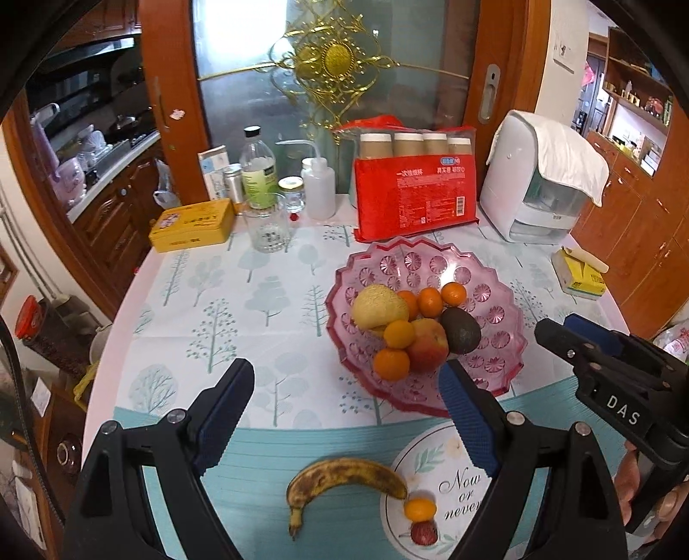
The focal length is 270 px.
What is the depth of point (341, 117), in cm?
49.8
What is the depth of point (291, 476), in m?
0.254
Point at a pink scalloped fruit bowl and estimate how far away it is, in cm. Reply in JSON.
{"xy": [400, 263], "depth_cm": 41.4}
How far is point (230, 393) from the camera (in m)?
0.088
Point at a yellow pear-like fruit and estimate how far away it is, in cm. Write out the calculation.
Location: (377, 306)
Opposite edges: (354, 321), (398, 296)
Apparent span = √((398 - 354)² + (321 - 296)²) = 51 px
True span ≈ 6.1 cm
Depth = focal length · true span / apparent span = 270 · 6.1 / 51 = 32.3 cm
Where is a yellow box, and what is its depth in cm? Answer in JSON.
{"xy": [199, 224], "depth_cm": 47.1}
